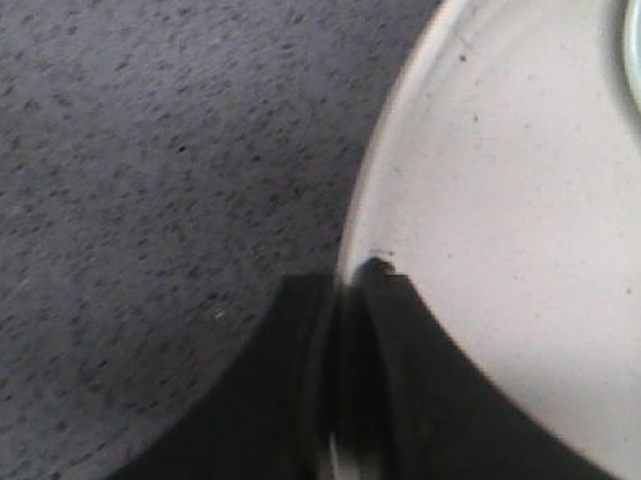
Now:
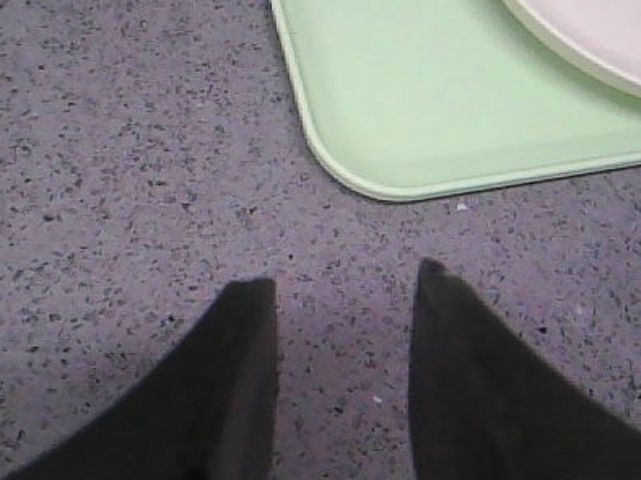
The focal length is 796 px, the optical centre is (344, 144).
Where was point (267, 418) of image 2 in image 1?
on the gripper
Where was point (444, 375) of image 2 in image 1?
on the gripper
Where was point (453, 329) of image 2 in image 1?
on the gripper
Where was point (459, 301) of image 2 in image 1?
on the gripper
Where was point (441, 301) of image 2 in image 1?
on the gripper
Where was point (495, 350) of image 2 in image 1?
on the gripper
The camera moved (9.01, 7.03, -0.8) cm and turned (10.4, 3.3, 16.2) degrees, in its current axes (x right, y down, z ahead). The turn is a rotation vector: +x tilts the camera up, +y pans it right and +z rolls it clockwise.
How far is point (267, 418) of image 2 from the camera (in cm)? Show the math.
In image 1: it moves with the camera, so can't triangulate
Depth ≈ 11.0 cm
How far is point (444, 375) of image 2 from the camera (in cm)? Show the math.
In image 1: it moves with the camera, so can't triangulate
Depth ≈ 9.7 cm
